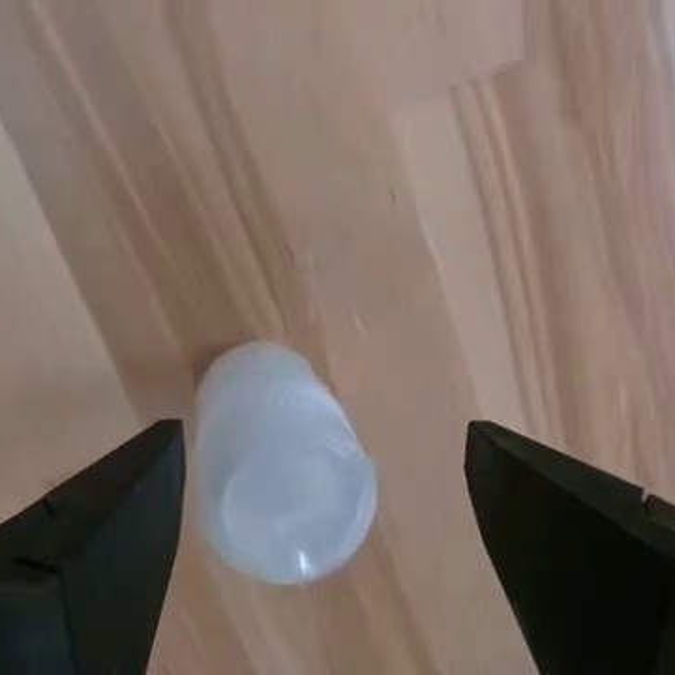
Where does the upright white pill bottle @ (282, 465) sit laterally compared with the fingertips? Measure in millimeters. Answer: Roughly 9 mm left.
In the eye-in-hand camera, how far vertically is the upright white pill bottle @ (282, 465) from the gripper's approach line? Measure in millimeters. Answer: Target offset 10 mm down.
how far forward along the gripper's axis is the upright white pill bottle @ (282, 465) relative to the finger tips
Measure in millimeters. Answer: About 8 mm.
